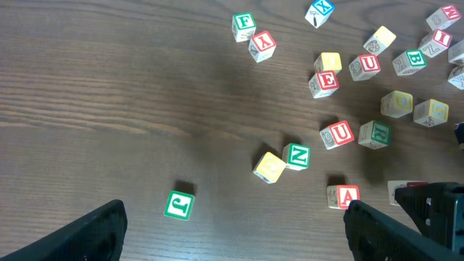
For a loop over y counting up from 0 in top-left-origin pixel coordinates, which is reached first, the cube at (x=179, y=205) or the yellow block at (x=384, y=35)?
The yellow block.
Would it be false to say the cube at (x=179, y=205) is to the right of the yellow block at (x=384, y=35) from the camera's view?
Yes.
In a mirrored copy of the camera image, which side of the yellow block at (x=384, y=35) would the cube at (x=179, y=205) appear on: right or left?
Right.
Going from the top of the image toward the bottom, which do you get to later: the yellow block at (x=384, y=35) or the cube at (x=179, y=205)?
The cube.
